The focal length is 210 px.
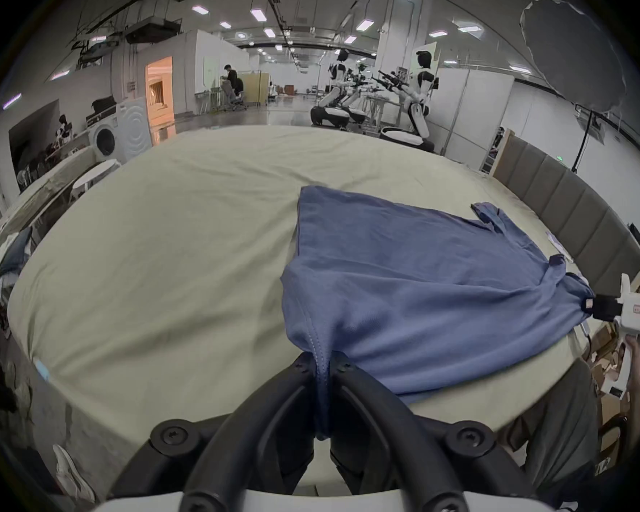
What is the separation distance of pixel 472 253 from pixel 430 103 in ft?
14.984

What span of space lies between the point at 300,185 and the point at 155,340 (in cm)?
34.1

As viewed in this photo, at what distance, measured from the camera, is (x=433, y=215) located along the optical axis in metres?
0.344

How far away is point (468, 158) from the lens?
2338mm

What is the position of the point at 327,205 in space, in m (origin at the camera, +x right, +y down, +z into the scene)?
(0.011, -0.080, 0.316)

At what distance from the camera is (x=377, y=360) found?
13.8cm

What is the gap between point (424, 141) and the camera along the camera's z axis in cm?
217.6

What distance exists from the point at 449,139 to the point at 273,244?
3.889 meters

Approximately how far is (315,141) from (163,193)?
1.745ft

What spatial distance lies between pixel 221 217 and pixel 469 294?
0.343 meters

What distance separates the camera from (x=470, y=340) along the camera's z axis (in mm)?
158

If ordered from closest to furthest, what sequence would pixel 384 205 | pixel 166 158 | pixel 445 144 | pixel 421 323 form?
pixel 421 323, pixel 384 205, pixel 166 158, pixel 445 144

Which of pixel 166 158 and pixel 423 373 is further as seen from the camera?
pixel 166 158

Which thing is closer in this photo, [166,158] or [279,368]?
[279,368]

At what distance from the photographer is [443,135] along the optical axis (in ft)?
9.265

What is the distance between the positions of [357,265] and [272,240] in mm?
112

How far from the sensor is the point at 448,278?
0.723 ft

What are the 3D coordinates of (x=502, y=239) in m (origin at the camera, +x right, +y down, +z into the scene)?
(0.408, -0.043, 0.340)

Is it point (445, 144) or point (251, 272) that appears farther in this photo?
point (445, 144)

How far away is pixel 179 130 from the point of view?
3365mm

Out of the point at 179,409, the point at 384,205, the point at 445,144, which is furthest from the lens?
the point at 445,144

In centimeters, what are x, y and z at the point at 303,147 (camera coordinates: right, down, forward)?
(-5.3, -33.6, 58.3)

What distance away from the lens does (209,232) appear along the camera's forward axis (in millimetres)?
257
